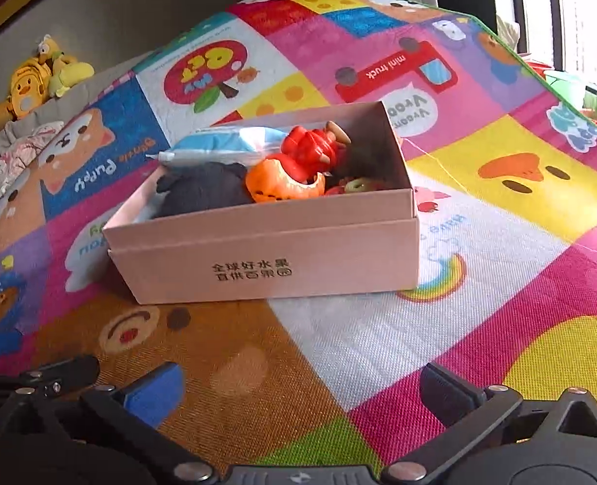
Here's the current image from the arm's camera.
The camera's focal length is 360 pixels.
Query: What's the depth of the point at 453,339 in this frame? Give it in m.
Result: 0.181
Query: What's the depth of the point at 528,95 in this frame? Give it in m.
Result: 0.407
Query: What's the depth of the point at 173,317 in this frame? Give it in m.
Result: 0.240
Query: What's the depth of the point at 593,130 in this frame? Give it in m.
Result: 0.354
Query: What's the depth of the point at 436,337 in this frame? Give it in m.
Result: 0.185
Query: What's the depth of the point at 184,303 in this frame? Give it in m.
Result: 0.248
